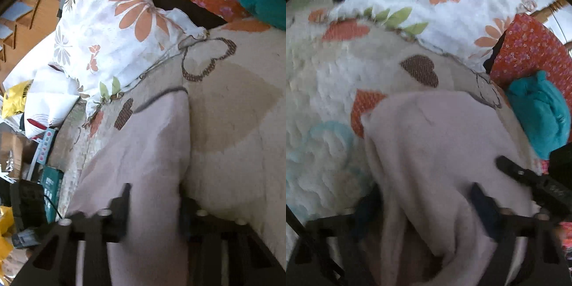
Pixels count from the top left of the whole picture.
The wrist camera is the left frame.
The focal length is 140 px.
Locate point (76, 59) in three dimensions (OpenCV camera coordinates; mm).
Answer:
(-212, -261, 329)

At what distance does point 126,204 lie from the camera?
0.309ft

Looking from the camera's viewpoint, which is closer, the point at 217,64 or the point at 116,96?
the point at 217,64

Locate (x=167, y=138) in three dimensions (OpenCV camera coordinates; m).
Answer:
(0.021, -0.004, 0.117)

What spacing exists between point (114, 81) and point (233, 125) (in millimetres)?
299

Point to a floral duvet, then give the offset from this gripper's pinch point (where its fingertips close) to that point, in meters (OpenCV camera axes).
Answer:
[114,44], offset (-0.075, -0.261, 0.108)

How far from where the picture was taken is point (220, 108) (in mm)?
113

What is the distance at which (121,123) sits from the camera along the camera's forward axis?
0.890ft

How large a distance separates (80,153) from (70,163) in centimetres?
9.6

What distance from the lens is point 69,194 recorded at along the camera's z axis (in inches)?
13.67

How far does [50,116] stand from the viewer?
0.609 metres

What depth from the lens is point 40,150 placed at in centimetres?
61.1

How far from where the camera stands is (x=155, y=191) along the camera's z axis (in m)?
0.094

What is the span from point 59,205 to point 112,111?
0.392 meters

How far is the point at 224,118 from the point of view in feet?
0.349

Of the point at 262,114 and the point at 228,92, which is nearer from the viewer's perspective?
the point at 262,114

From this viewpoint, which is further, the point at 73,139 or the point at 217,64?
the point at 73,139
